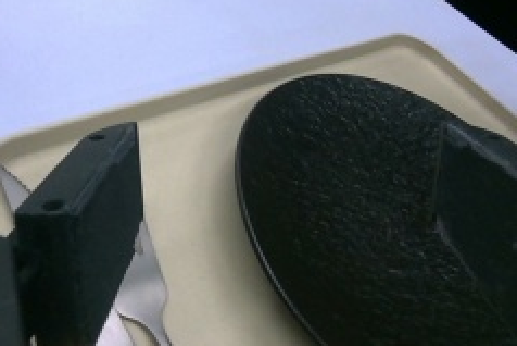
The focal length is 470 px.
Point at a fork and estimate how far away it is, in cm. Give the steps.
Pixel: (140, 299)
Opposite edges: (117, 313), (166, 301)
Size in pixels = sqrt((166 - 117)^2 + (313 - 301)^2) = 50 px
Physical size ≈ 1.9 cm
Distance = focal length * physical size / size in pixels = 470 * 1.9 / 50 = 17.9 cm
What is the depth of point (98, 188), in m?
0.077
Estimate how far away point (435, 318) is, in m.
0.218
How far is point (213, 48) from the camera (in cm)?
32.7
